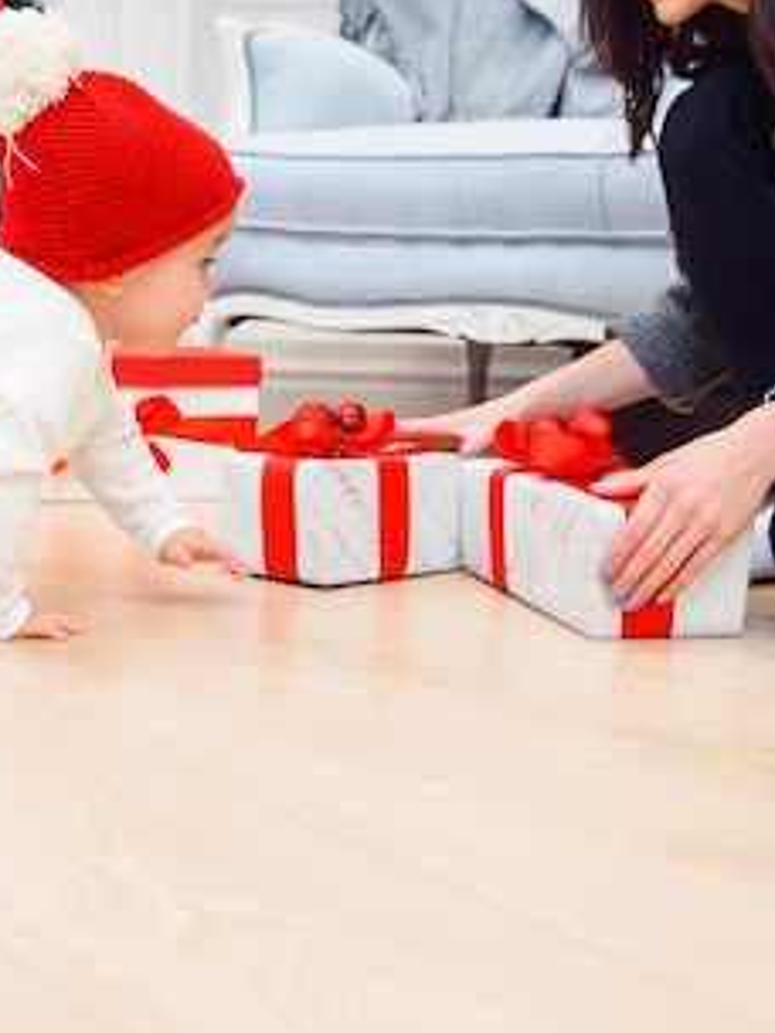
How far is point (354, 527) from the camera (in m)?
1.53
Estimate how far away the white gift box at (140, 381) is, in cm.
204.5
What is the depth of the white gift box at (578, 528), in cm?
135.3
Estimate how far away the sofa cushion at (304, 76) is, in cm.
260.7
